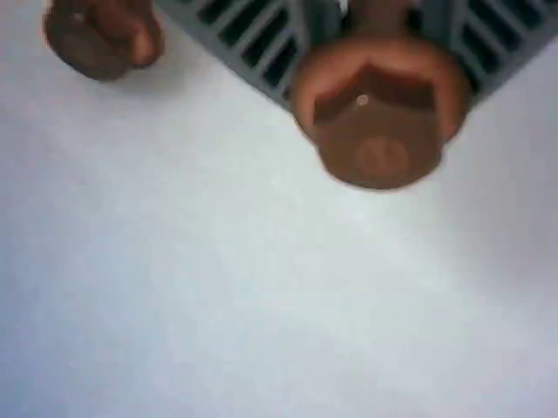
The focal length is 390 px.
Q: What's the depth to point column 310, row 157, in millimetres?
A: ~171 mm.
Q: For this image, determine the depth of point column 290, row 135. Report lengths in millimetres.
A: ~167 mm.
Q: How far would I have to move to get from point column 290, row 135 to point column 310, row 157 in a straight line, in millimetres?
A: ~13 mm.
